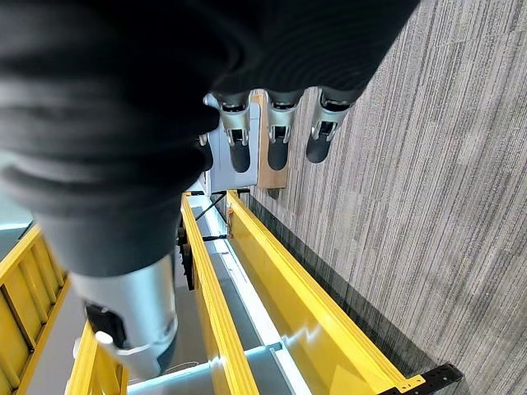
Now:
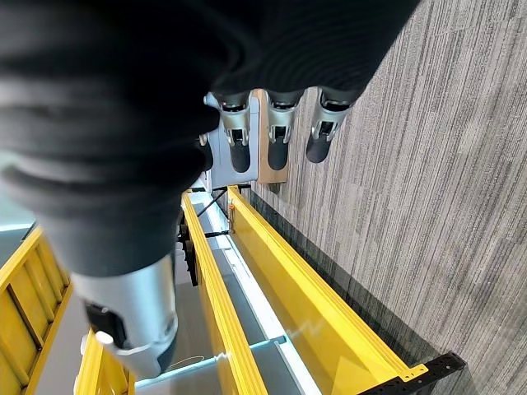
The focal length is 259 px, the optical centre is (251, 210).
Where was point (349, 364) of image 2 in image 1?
[345, 373]
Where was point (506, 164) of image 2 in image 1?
[506, 176]
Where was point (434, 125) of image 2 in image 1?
[434, 135]
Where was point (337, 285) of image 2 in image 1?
[334, 292]
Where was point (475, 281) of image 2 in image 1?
[473, 291]
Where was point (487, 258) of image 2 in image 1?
[486, 269]
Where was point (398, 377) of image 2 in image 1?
[394, 387]
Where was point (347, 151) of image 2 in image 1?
[346, 159]
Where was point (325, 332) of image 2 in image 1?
[322, 340]
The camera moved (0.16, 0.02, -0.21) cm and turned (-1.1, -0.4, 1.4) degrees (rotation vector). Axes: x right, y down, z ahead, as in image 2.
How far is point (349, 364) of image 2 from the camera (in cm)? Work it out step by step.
In image 1: (345, 373)
Lens distortion: small
With the camera's turn undone = (345, 373) rotated by (1.1, 0.4, -1.4) degrees = (350, 364)
Shift in x = 350 - 349 = 1 px, too small to triangulate
Depth ≈ 70.5 cm
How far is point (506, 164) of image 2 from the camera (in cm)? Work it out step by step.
In image 1: (506, 176)
Lens distortion: small
With the camera's turn undone = (506, 176) rotated by (1.1, 0.4, -1.4) degrees = (509, 164)
Shift in x = 509 - 506 = 3 px, too small to triangulate
Depth ≈ 48.0 cm
